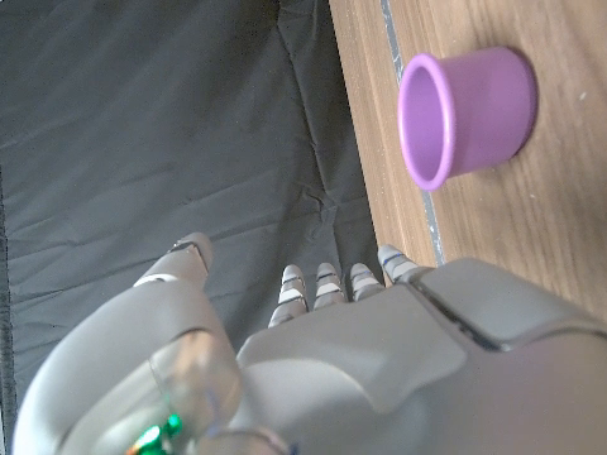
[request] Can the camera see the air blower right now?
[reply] no
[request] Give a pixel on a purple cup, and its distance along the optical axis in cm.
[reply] [467, 113], 12.5 centimetres
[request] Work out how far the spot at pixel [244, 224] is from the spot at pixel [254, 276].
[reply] approx. 9.7 centimetres
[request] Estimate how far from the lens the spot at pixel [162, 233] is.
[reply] approx. 57.6 centimetres
